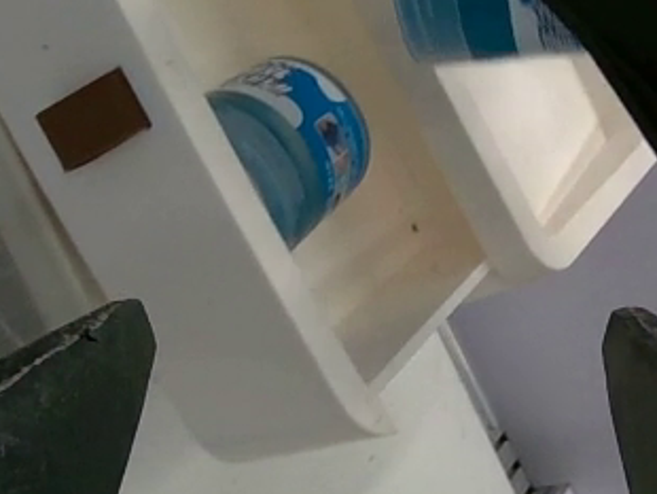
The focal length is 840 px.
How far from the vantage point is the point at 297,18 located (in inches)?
14.48

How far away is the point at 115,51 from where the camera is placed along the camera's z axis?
0.25 m

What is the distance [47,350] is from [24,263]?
340 millimetres

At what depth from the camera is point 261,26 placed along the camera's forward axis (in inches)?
14.55

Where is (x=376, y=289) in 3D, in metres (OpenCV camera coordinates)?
(0.023, 0.020, 0.389)

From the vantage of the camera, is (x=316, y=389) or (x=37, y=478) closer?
(x=37, y=478)

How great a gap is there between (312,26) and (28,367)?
0.28 metres

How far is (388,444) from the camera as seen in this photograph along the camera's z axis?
62.9 centimetres

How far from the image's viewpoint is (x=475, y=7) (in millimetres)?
219

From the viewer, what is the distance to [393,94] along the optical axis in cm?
35.6

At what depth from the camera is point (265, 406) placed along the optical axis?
0.942 ft

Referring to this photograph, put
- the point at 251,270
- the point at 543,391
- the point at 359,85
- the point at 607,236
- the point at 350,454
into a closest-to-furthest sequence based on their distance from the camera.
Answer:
the point at 251,270, the point at 359,85, the point at 350,454, the point at 607,236, the point at 543,391

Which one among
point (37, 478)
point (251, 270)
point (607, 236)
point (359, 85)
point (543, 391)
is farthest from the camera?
point (543, 391)

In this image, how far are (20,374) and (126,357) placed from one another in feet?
0.11

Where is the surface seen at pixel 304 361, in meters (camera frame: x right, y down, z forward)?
(-0.007, 0.036, 0.268)

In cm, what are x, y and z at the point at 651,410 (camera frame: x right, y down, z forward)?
(4.7, 2.4, 11.8)

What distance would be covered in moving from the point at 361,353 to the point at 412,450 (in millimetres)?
352

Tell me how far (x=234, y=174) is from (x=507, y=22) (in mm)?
95

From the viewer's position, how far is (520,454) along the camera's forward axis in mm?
808

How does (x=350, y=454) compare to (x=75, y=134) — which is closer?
(x=75, y=134)

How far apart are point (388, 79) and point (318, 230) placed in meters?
0.08

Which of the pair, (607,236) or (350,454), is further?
(607,236)

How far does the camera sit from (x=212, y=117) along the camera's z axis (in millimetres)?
260
